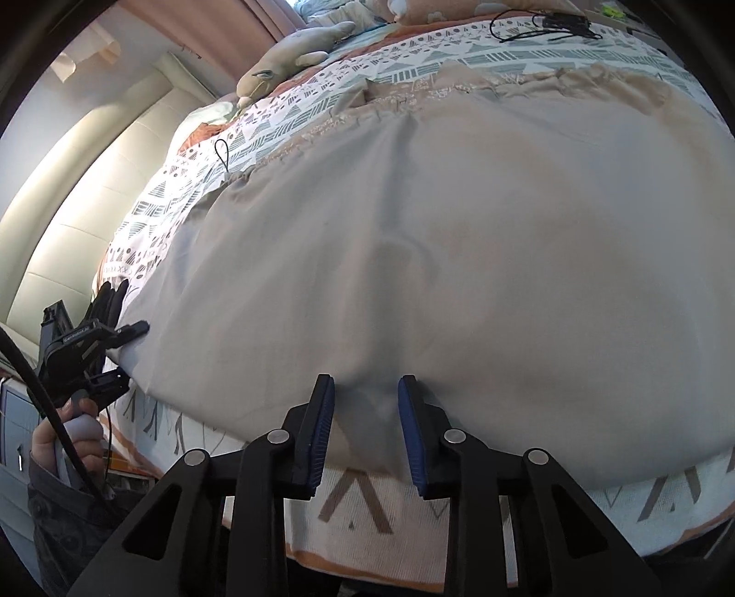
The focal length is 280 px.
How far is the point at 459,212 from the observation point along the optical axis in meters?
0.14

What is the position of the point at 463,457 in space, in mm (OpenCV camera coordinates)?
(26, 39, 68)

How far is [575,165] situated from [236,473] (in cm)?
21.1

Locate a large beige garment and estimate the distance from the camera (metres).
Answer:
(437,239), 0.140 metres

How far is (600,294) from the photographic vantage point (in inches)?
3.83

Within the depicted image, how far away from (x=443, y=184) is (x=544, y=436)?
0.461 ft

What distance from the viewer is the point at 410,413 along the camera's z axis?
0.09m

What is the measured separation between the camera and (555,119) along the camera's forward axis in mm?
138

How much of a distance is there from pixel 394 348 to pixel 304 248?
8.7 centimetres

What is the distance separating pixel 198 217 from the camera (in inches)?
11.85

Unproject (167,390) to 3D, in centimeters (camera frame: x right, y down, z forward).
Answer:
(-16.1, 6.5, 19.0)

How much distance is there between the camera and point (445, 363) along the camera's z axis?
11.6 cm

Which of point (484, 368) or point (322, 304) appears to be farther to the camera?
point (322, 304)

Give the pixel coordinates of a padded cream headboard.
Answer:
[82, 193]

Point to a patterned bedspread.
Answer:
(359, 505)

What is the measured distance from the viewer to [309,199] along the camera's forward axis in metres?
0.20

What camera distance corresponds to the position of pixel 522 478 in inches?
2.41

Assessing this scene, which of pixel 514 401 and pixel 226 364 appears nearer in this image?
pixel 514 401

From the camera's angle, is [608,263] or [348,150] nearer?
[608,263]

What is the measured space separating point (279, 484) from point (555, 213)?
15.9cm
